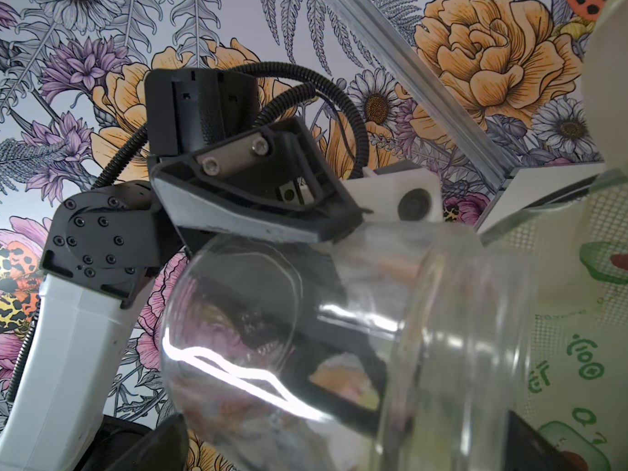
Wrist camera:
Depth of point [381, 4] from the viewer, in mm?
539 mm.

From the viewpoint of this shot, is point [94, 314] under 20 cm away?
No.

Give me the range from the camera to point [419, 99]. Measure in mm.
616 mm.

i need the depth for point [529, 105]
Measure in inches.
19.0 in.

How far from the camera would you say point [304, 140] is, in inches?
5.0 in.

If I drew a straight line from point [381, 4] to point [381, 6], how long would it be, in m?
0.003 m.

